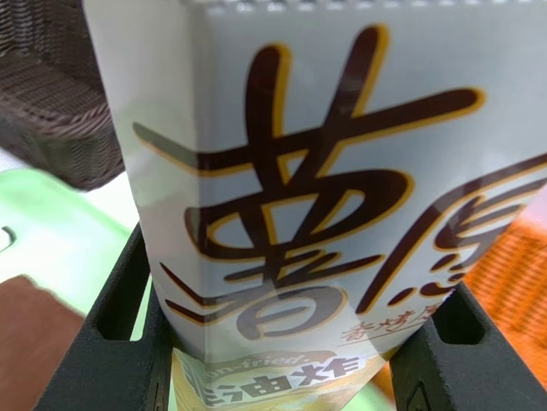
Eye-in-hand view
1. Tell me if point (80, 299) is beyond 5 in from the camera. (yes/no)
yes
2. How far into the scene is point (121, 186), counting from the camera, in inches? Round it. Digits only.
17
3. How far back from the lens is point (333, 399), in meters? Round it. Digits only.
0.11
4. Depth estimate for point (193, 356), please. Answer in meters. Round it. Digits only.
0.08
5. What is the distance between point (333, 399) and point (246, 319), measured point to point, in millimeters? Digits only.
55
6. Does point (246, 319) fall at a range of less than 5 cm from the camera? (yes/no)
no
